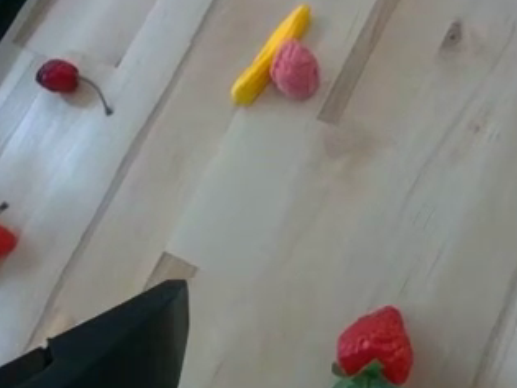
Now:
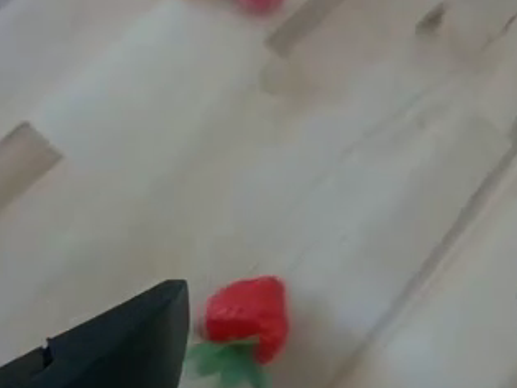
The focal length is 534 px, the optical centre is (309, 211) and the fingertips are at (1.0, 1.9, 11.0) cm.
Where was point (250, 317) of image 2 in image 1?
[370, 345]
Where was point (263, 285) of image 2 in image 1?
[378, 315]
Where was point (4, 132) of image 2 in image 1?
[153, 265]
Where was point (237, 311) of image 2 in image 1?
[359, 343]
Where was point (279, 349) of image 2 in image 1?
[410, 368]
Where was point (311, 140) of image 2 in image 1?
[382, 181]
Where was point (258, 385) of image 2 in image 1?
out of view
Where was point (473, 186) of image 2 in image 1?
out of view
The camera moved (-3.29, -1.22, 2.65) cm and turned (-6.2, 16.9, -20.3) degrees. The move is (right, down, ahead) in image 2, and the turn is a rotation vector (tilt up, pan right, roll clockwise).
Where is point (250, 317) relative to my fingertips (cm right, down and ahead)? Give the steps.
In image 1: (370, 345)
Lens distortion: small
Without the rotation = (370, 345) rotated by (6.2, -16.9, 20.3) degrees = (174, 273)
Disparity in x = 174 - 250 = -76 px
Pixels from centre = 174 - 309 = -135 px
Depth = (focal length · move right - pixels from centre · move ahead) / disparity = (534 · (-3.29) - (-135) · 2.65) / (-76) = (-1756.86 - (-357.75)) / (-76) = -1399.11 / (-76) = 18.4 cm
Right of the camera = (x - centre x) · depth / focal length = (250 - 309) · 18.4 / 534 = -2.0 cm
Down from the camera = (y - centre y) · depth / focal length = (317 - 211) · 18.4 / 534 = 3.7 cm
From the fingertips = (right, down, depth) - fingertips = (-2.0, 3.7, 18.4) - (1.0, 1.9, 11.0) = (-3.0, 1.8, 7.4) cm
If I closed now, would that point be between the fingertips? no
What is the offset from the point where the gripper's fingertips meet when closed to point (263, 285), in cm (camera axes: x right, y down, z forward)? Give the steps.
In image 1: (378, 315)
Lens distortion: small
Without the rotation = (378, 315) rotated by (6.2, -16.9, 20.3) degrees = (192, 247)
Disparity in x = 192 - 263 = -71 px
Pixels from centre = 192 - 309 = -117 px
Depth = (focal length · move right - pixels from centre · move ahead) / disparity = (534 · (-3.29) - (-117) · 2.65) / (-71) = (-1756.86 - (-310.05)) / (-71) = -1446.81 / (-71) = 20.4 cm
Right of the camera = (x - centre x) · depth / focal length = (263 - 309) · 20.4 / 534 = -1.8 cm
Down from the camera = (y - centre y) · depth / focal length = (285 - 211) · 20.4 / 534 = 2.8 cm
From the fingertips = (right, down, depth) - fingertips = (-1.8, 2.8, 20.4) - (1.0, 1.9, 11.0) = (-2.8, 0.9, 9.4) cm
If I closed now, would that point be between the fingertips? no
